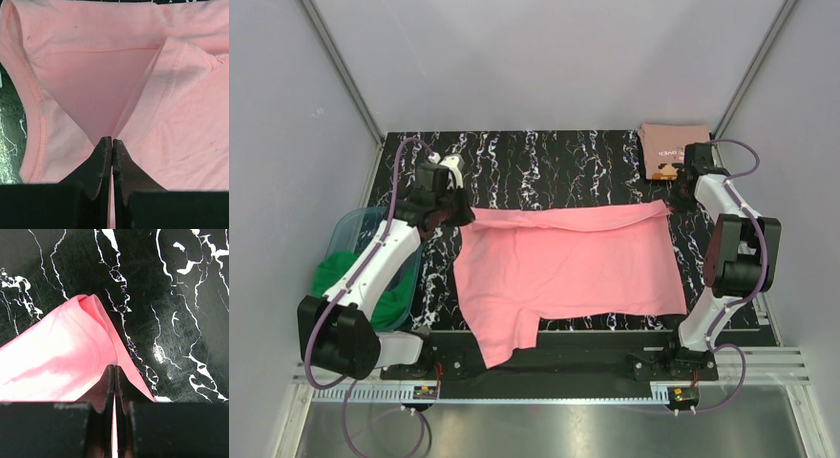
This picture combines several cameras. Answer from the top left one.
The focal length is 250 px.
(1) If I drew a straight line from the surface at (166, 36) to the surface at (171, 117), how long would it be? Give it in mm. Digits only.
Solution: 104
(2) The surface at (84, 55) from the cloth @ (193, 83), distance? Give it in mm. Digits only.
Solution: 135
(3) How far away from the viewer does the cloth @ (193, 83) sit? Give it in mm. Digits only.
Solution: 304
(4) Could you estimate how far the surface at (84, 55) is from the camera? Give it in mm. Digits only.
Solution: 286
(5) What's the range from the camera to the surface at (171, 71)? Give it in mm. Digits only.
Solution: 292
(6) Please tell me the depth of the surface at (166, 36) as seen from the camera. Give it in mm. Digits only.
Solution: 305
